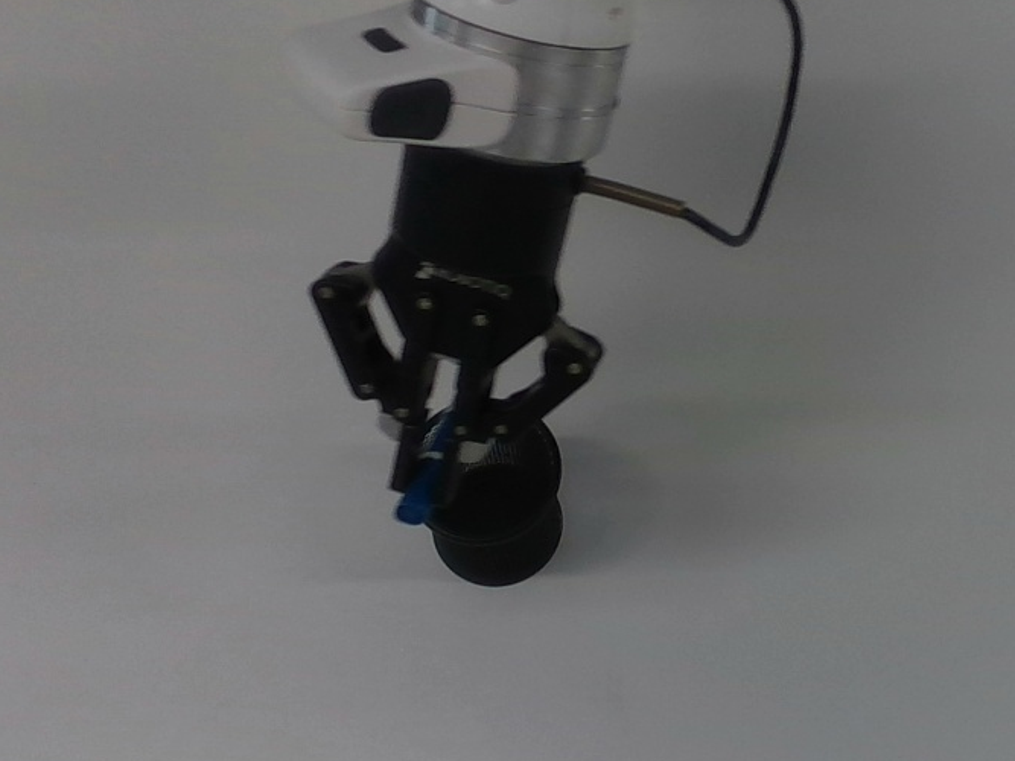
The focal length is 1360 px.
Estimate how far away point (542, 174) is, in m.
0.548
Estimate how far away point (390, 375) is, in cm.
61.6
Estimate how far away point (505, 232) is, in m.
0.545
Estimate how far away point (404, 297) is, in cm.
58.7
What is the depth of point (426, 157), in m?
0.539
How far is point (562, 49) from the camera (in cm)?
50.8
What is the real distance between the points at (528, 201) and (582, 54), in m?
0.064
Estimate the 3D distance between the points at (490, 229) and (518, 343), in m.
0.064
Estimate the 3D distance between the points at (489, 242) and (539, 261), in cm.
2.6
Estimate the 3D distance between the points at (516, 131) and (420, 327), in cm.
10.9
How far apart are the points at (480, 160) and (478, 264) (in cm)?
4.3
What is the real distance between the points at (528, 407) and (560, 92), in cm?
14.8
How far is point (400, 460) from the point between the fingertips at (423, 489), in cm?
2.4
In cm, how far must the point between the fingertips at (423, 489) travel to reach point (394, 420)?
4.0
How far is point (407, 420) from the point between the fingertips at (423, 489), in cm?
4.3
